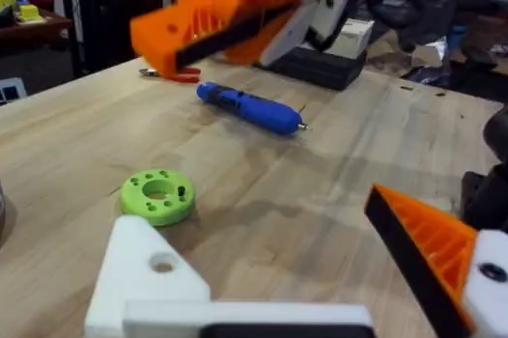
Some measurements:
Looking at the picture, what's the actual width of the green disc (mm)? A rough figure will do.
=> 85
